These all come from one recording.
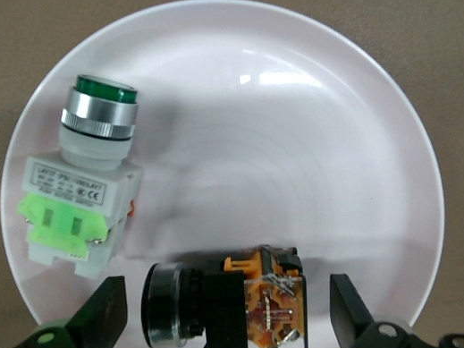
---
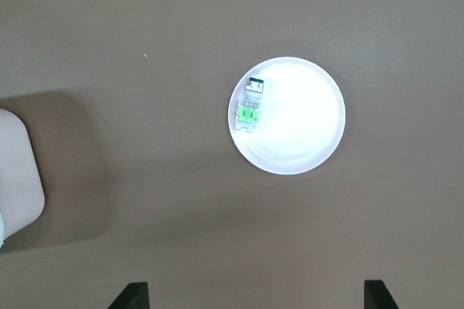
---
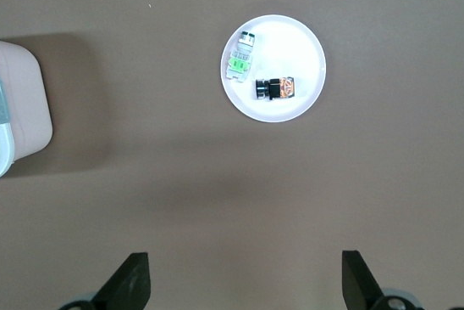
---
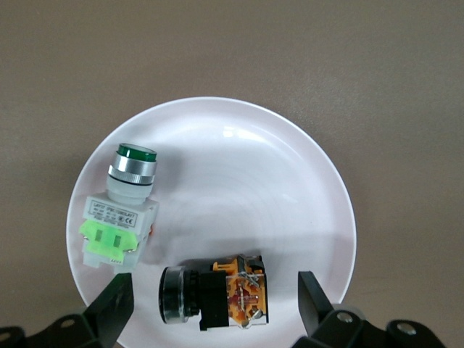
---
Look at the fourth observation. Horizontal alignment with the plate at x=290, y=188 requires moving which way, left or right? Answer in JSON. {"answer": "right"}
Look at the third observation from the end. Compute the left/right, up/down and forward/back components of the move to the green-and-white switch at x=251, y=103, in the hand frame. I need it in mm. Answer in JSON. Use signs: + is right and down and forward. {"right_mm": -30, "down_mm": -91, "forward_mm": 409}
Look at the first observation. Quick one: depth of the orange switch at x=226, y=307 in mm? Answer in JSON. {"answer_mm": 140}
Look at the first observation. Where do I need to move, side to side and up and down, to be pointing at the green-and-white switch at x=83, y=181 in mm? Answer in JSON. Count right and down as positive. {"right_mm": -53, "down_mm": -53}
